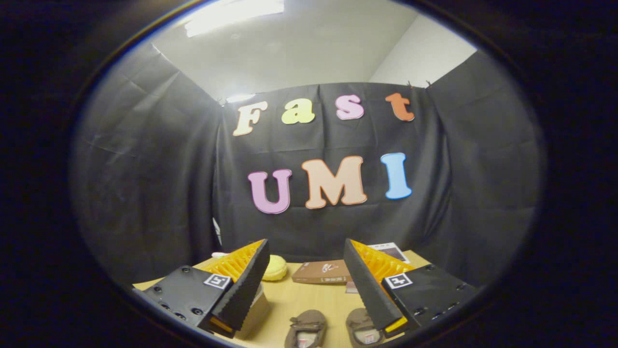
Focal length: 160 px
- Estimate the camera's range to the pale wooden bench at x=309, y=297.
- Looks like 42.1 cm.
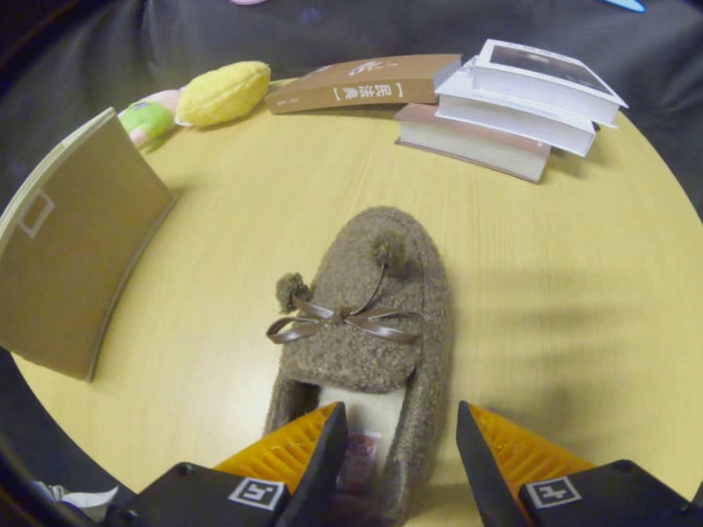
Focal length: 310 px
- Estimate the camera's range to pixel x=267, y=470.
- Looks like 8.4 cm.
